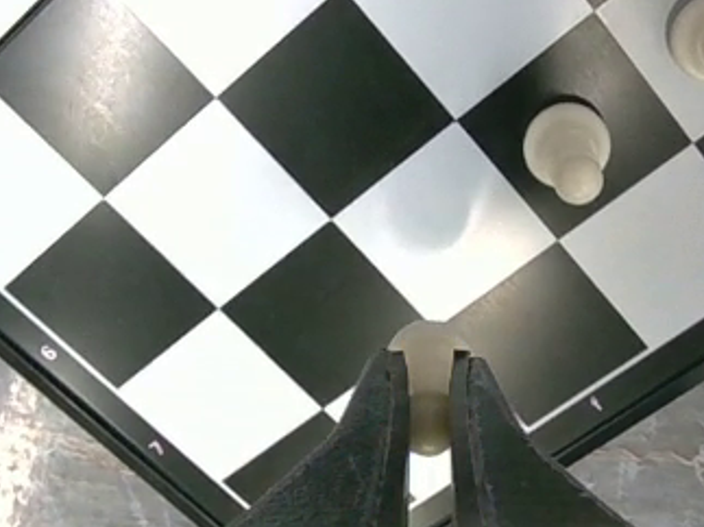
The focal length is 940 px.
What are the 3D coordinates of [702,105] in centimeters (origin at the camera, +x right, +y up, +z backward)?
(6.5, 2.9, -16.7)

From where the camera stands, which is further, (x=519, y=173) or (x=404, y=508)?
(x=519, y=173)

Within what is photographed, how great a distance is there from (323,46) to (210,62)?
0.021 meters

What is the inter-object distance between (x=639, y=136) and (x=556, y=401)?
0.061 meters

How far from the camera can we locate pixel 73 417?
0.213 m

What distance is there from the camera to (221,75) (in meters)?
0.175

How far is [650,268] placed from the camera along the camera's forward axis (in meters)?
0.182

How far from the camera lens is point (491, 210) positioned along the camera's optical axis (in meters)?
0.180

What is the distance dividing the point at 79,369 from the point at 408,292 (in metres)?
0.074

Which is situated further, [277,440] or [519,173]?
[277,440]

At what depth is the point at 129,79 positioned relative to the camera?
17.8 cm

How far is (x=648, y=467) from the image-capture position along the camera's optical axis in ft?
0.730

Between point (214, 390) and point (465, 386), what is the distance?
0.093 m

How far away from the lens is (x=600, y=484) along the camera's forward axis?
226 mm

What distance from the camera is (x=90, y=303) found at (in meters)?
0.200

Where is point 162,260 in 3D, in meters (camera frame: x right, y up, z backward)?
(-0.037, 0.001, -0.193)

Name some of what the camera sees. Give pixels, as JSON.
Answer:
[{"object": "cream pawn", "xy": [426, 340]}]

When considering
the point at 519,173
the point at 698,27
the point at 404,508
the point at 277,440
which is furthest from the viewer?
the point at 277,440
